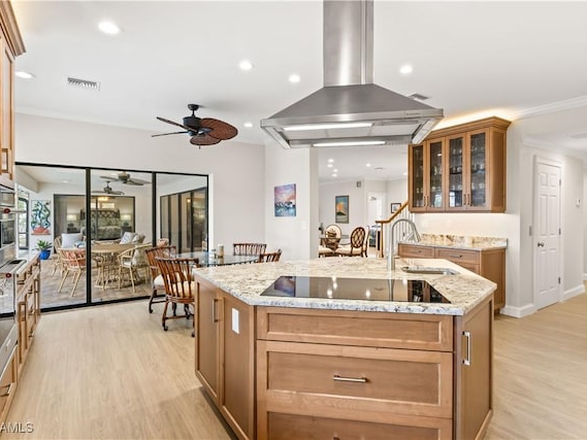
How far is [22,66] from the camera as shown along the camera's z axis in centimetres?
306

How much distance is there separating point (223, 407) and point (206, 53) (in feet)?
8.63

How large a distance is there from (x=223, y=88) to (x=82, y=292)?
3545 millimetres

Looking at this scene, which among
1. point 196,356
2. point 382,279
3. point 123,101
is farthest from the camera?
point 123,101

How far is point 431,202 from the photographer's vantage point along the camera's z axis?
4.98 meters

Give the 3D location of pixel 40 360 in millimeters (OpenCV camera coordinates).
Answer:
(-2257, 1253, 3046)

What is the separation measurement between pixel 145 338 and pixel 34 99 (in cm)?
302

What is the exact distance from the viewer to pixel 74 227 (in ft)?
15.7

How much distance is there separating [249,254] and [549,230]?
429 centimetres

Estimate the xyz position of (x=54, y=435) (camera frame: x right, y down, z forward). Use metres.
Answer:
(-1.43, 1.29, 2.03)

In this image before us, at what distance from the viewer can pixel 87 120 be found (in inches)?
183

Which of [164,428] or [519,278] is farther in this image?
[519,278]

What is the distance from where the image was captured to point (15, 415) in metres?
2.22

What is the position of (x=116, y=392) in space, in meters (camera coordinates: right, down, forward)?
(-1.31, 1.27, 2.52)

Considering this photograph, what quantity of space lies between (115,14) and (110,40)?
0.38 meters

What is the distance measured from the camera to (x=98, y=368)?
2.90 meters

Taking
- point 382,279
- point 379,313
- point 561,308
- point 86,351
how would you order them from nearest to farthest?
point 379,313 < point 382,279 < point 86,351 < point 561,308

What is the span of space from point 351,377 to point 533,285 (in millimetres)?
4237

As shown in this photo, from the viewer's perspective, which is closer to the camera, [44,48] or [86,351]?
[44,48]

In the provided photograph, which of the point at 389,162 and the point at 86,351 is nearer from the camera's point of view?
the point at 86,351

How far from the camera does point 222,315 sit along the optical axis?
1980mm

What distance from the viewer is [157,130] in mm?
5190

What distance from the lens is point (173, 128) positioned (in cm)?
514
